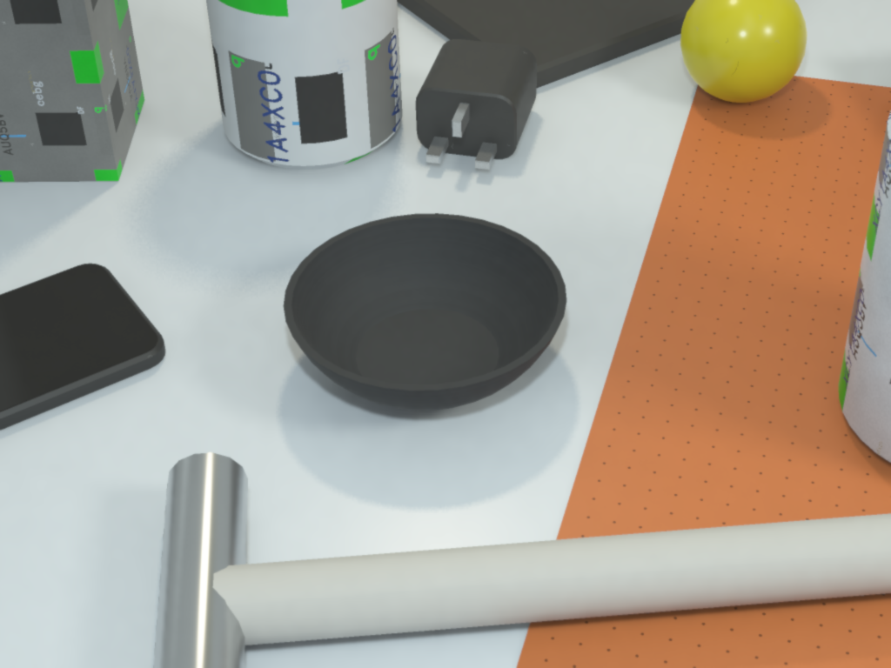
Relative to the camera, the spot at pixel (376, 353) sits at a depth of 58 centimetres.
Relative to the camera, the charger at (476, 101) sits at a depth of 67 centimetres.
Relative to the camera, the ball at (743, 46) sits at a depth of 68 centimetres.
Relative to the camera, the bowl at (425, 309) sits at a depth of 60 centimetres.
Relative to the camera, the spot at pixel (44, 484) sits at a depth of 54 centimetres.
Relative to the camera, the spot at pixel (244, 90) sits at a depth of 66 centimetres.
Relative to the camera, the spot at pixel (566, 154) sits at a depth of 69 centimetres.
